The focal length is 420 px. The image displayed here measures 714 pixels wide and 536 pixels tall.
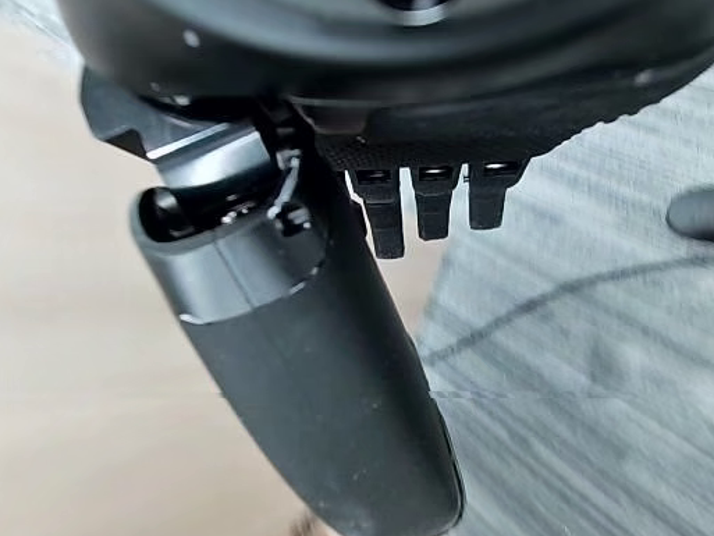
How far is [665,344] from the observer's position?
19.19 inches

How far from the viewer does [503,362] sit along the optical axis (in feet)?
1.969

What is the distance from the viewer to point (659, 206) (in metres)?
0.496

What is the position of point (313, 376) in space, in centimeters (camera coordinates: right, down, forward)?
(-0.7, 1.8, 6.9)

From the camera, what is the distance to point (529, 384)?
0.578 m

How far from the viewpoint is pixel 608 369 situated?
521 mm

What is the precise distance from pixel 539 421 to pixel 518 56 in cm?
61.9

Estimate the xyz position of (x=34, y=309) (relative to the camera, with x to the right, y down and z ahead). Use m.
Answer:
(-0.172, 0.022, 0.235)

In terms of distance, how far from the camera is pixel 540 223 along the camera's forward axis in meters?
0.575

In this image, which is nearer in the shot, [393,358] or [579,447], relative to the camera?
[393,358]

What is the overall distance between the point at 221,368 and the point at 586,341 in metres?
0.575

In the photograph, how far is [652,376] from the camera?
0.495 meters

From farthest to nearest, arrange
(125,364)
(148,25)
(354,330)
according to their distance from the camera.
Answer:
1. (125,364)
2. (354,330)
3. (148,25)

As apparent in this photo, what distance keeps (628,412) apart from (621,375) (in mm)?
46

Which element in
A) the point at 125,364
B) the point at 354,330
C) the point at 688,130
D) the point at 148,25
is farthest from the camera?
the point at 688,130

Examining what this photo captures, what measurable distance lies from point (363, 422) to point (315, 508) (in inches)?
1.03

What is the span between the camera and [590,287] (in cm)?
53.6

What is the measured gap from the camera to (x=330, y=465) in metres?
0.077

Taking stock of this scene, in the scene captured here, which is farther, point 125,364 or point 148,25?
point 125,364

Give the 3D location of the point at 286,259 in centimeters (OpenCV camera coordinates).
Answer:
(-1.0, -0.1, 6.2)

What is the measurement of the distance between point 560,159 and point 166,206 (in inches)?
23.71

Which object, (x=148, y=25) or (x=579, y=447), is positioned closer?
(x=148, y=25)

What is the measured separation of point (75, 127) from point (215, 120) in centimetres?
21.1
